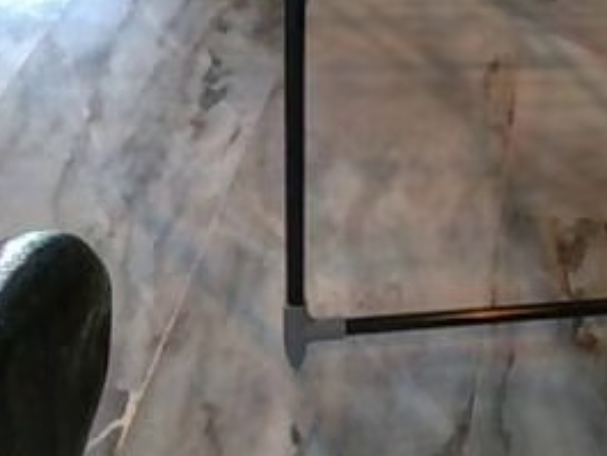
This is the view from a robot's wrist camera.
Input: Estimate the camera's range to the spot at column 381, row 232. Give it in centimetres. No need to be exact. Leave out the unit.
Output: 99
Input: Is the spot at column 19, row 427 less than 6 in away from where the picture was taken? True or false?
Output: true
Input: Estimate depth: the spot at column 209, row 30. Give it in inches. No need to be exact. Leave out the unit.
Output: 47
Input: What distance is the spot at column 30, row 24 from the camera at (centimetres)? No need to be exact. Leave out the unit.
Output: 117
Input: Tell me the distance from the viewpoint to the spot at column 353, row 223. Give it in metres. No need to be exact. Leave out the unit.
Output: 1.00
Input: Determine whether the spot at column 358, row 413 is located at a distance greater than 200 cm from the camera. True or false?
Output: false
